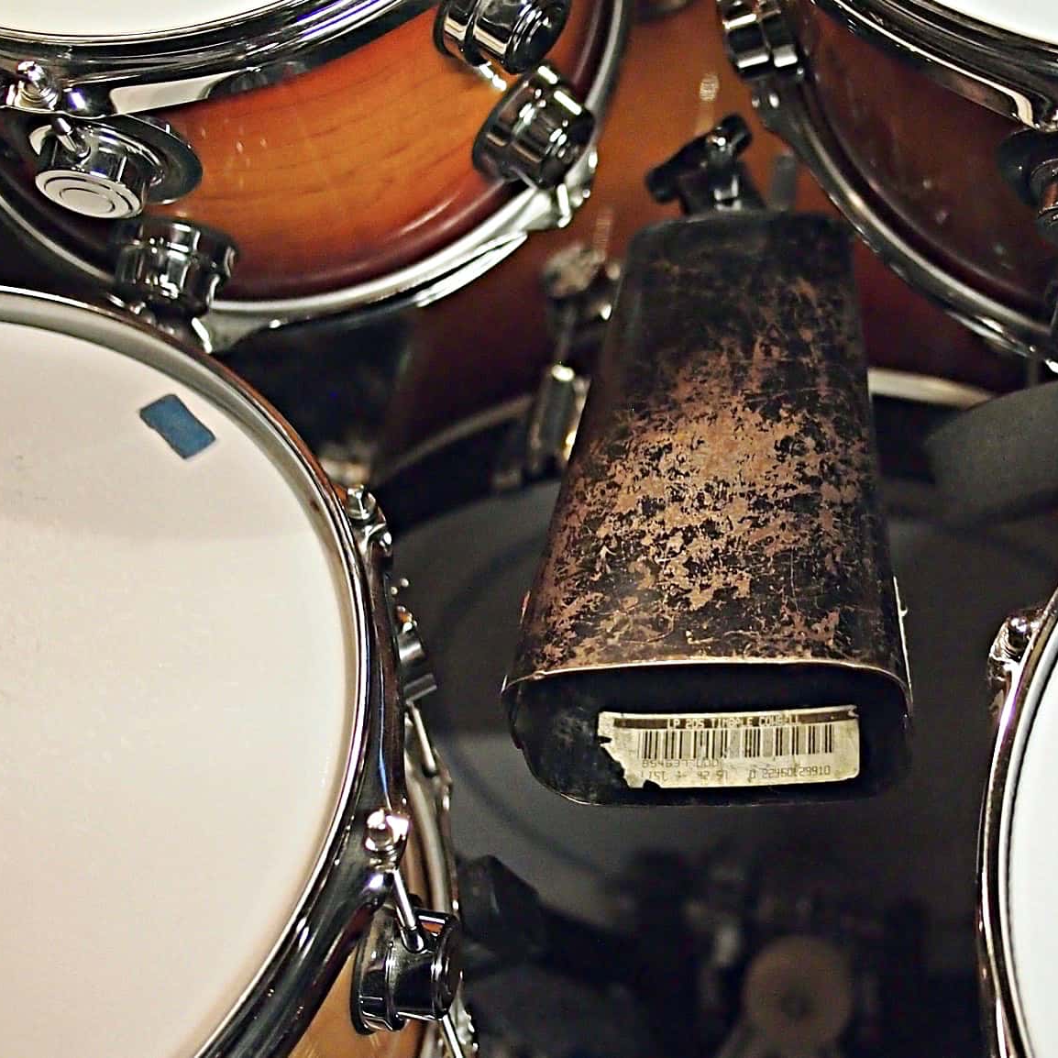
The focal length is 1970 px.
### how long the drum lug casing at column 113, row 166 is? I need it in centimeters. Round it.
6 centimeters

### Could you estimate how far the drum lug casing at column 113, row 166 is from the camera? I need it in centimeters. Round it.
70 centimeters

